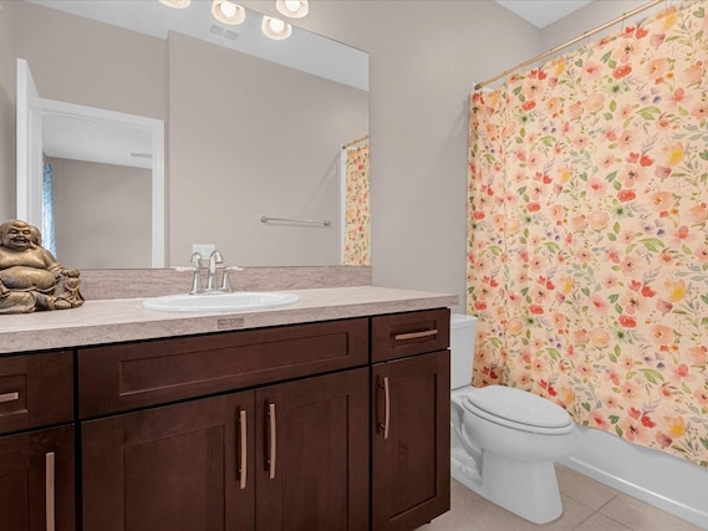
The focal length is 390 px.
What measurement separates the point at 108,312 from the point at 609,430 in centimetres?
208

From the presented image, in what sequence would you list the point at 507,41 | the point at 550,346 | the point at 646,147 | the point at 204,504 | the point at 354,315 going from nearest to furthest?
the point at 204,504
the point at 354,315
the point at 646,147
the point at 550,346
the point at 507,41

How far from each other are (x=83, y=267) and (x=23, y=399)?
65cm

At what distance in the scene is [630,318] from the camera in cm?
172

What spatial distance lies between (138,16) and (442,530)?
89.3 inches

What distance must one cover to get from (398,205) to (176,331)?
54.6 inches

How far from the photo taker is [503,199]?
2.19 metres

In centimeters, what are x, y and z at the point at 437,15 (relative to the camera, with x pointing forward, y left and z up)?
(217, -46, 139)

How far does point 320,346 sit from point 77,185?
0.99 metres

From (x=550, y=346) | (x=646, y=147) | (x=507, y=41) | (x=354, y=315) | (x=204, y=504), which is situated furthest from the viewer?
(x=507, y=41)

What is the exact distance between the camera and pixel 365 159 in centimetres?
195

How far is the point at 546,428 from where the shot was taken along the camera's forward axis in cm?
151

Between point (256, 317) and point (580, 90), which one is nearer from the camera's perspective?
point (256, 317)

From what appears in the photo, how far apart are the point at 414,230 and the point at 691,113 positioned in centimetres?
120

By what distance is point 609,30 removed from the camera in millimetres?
2327

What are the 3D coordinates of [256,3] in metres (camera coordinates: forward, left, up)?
(1.61, 0.41, 1.10)

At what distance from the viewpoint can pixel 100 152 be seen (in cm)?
134

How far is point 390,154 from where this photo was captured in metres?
2.01

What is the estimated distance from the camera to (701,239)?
1520 millimetres

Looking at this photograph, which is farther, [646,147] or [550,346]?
[550,346]

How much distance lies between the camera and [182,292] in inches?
58.4

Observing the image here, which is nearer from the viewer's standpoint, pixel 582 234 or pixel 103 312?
pixel 103 312

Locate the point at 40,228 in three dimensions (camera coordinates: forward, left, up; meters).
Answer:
(1.24, 1.03, 0.12)
